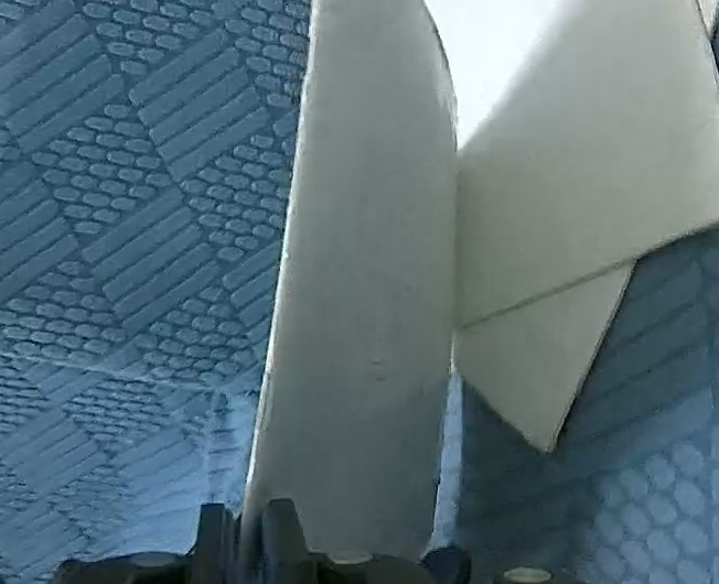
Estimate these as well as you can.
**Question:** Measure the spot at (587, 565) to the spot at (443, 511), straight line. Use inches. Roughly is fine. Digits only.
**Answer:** 3

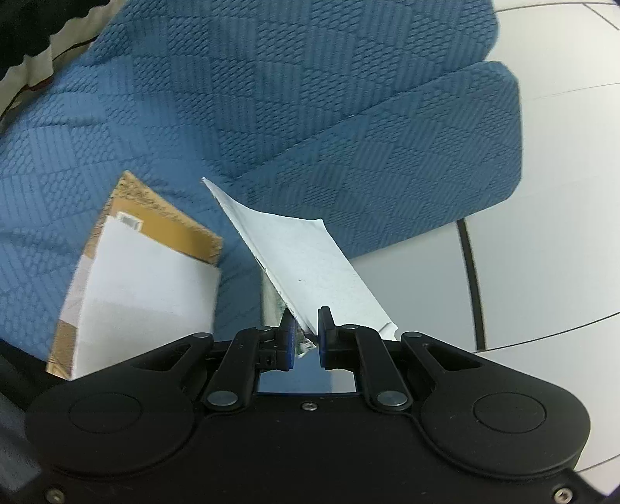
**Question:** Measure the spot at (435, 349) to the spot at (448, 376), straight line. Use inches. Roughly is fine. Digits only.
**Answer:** 1

